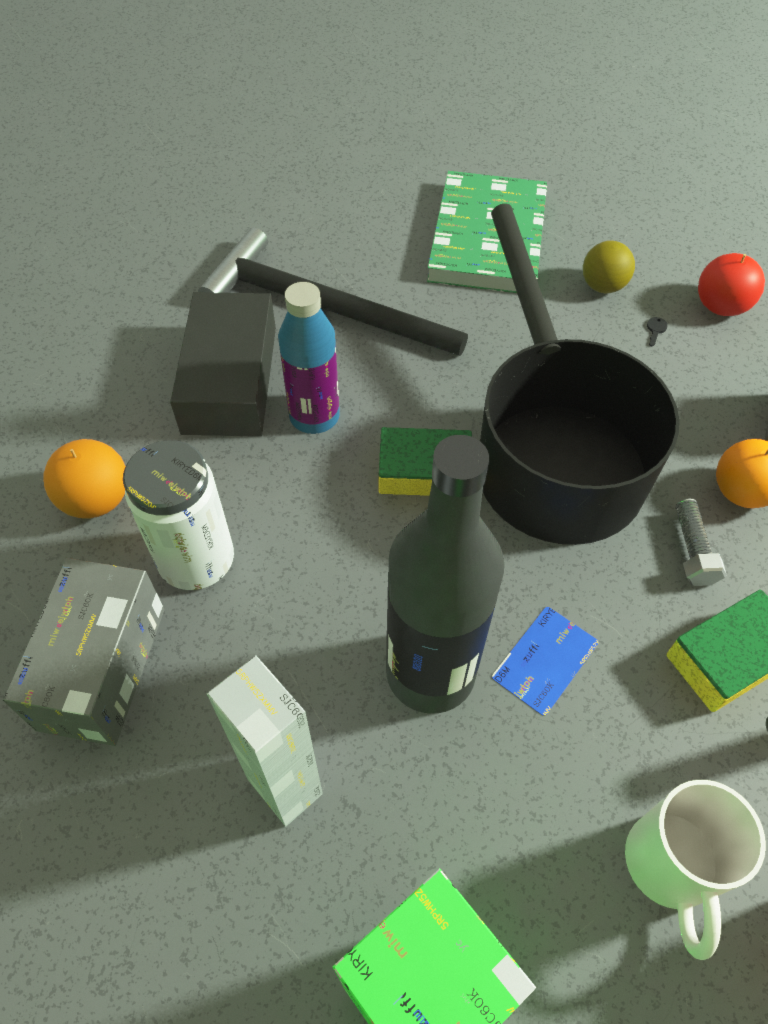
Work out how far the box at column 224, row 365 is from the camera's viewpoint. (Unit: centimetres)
~81.9 cm.
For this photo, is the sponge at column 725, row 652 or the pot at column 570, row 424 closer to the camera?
The sponge.
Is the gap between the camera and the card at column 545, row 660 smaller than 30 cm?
No.
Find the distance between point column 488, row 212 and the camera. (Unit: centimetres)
~99.4 cm.
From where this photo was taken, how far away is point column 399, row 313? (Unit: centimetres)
~89.6 cm.
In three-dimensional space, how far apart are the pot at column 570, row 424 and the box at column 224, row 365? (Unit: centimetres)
~35.0 cm.
